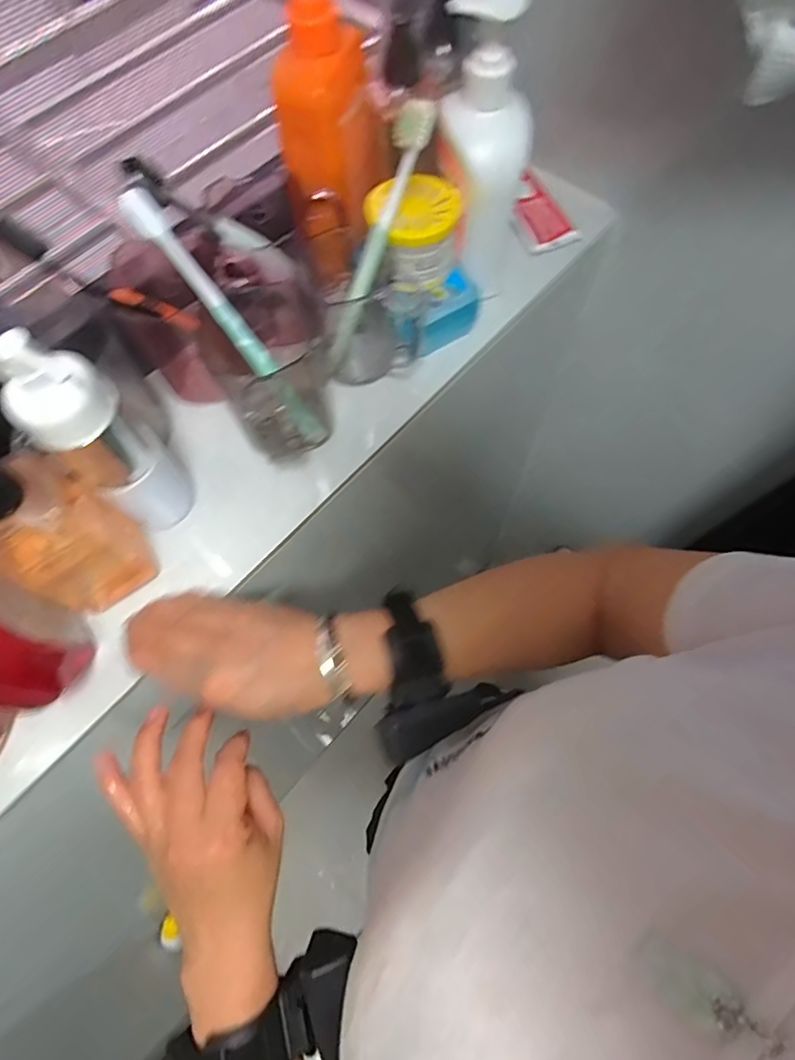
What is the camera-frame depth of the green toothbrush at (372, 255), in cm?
37.6
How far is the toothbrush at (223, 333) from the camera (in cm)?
35.9
